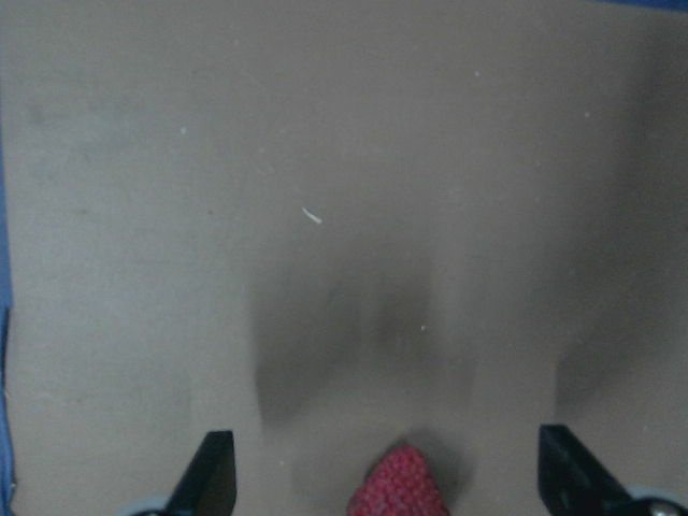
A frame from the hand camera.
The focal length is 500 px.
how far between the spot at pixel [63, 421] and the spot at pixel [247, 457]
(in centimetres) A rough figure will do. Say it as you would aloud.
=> six centimetres
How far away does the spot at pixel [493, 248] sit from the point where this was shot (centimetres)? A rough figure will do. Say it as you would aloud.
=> fifteen centimetres
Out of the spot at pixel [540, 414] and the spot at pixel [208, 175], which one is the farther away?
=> the spot at pixel [540, 414]
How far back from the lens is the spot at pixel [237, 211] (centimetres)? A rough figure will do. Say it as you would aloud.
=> fourteen centimetres
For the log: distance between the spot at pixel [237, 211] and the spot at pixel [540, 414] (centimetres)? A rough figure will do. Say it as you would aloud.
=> eleven centimetres
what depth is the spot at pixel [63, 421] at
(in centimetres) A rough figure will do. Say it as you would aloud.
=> fifteen centimetres
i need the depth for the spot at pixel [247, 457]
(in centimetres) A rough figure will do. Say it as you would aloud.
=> sixteen centimetres
